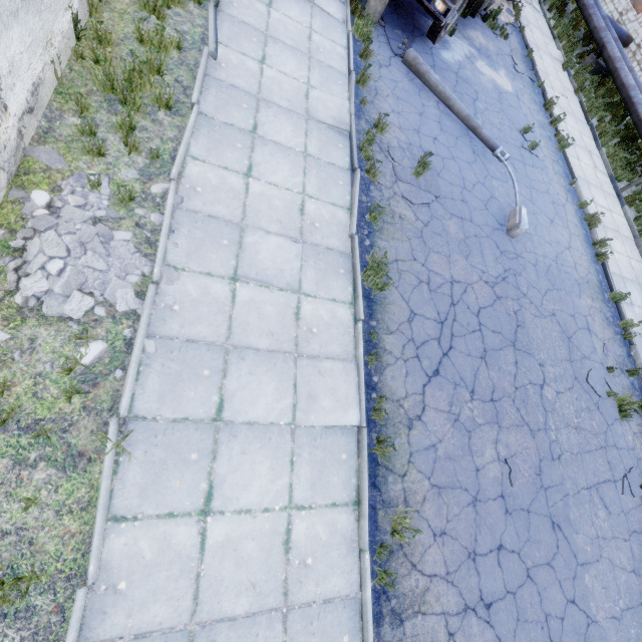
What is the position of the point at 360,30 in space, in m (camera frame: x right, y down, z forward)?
(1.02, -7.49, 8.28)

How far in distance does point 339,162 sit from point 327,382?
453 centimetres

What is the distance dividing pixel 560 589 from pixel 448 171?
8.77 meters

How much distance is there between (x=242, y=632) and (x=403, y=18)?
577 inches

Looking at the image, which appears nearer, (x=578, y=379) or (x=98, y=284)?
(x=98, y=284)

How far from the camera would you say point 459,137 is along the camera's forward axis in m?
8.94

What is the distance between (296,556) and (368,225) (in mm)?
5446

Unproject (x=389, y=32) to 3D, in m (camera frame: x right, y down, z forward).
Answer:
(1.96, -8.22, 9.15)

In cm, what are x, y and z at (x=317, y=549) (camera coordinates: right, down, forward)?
(-4, 285, 402)

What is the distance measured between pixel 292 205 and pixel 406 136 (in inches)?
166

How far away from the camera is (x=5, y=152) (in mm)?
3744

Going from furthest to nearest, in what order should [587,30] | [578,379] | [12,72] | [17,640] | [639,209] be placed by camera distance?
[587,30] > [639,209] > [578,379] > [12,72] > [17,640]

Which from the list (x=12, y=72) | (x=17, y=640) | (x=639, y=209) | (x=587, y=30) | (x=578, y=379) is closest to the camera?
(x=17, y=640)

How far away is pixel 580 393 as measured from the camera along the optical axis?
7.37m

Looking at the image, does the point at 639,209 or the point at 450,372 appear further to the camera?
the point at 639,209

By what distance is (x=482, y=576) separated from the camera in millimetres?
4836

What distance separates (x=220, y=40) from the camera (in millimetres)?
6258

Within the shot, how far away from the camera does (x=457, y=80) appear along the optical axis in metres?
10.1

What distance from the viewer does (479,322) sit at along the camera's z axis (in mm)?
6727

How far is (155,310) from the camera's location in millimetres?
4148

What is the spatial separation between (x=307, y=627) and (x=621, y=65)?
79.3 feet

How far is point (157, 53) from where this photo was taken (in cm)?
552
